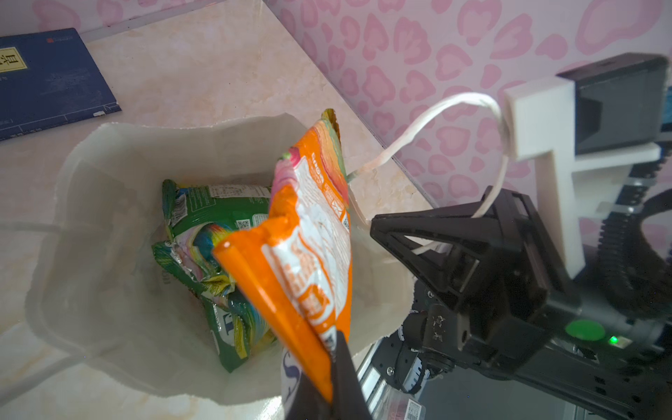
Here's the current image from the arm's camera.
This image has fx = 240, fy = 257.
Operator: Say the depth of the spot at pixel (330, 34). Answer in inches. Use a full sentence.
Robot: Looking through the camera, the spot at pixel (330, 34) is about 22.4 in away.
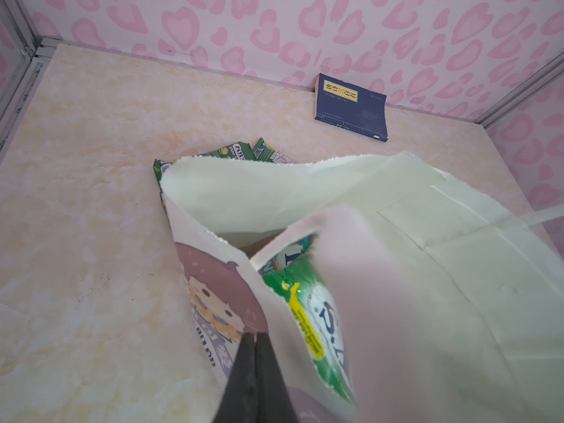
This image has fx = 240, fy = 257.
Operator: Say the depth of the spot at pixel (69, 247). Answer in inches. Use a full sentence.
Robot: Looking through the camera, the spot at pixel (69, 247) is about 11.1 in away.
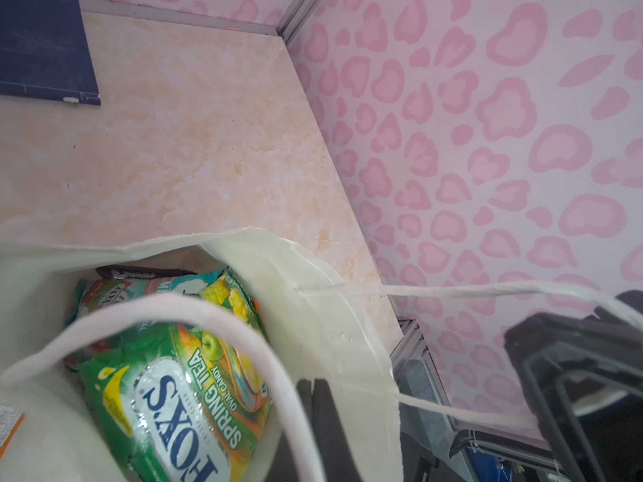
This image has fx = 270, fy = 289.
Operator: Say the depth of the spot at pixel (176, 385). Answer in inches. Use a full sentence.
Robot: Looking through the camera, the spot at pixel (176, 385) is about 6.6 in away.
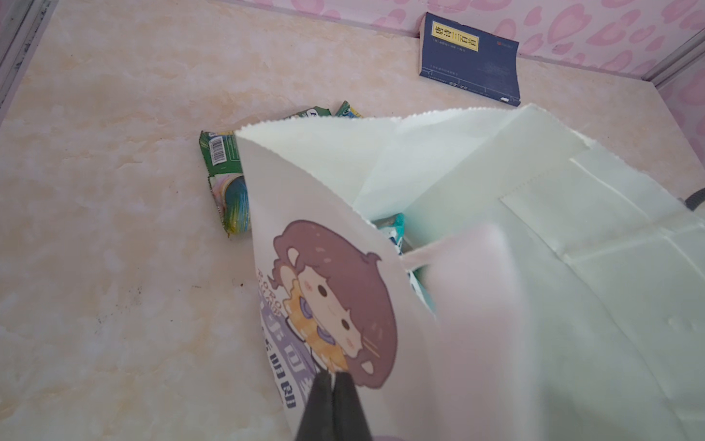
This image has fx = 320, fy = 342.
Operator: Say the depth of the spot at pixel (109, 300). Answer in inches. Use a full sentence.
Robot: Looking through the camera, the spot at pixel (109, 300) is about 11.6 in away.
